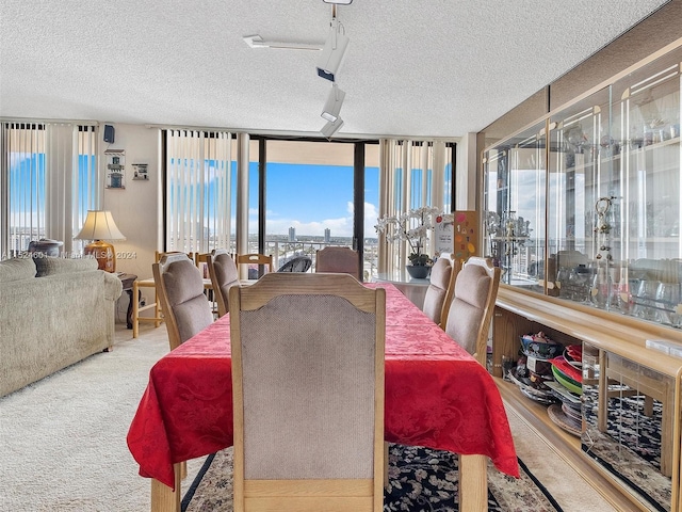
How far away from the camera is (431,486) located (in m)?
1.75

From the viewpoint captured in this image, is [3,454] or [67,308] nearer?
[3,454]

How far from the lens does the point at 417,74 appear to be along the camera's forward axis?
3.19 metres

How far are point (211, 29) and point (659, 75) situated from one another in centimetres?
250

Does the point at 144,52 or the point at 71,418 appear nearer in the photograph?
the point at 71,418

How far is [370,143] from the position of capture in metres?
5.36

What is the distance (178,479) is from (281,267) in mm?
1306

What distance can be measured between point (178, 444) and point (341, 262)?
2.36 m

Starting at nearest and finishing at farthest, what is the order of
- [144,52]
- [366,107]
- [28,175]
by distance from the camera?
1. [144,52]
2. [366,107]
3. [28,175]

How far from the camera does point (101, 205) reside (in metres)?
4.92

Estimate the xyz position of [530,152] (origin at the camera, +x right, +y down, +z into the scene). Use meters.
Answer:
(1.56, -0.86, 3.33)

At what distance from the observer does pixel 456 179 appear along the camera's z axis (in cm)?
532

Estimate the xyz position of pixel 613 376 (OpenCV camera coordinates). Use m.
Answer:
(1.22, 0.54, 1.80)

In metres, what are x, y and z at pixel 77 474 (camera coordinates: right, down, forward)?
(-1.18, 0.97, 1.80)

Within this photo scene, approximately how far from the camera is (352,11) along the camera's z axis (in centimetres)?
231

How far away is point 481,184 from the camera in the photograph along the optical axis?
454cm

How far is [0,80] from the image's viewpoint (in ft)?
11.5

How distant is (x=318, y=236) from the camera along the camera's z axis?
6.12 metres

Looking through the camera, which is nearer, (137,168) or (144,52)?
(144,52)

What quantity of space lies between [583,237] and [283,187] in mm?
3794

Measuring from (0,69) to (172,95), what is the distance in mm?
1280

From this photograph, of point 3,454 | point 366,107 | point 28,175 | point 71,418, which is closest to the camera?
point 3,454

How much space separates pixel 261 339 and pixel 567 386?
2.07 meters
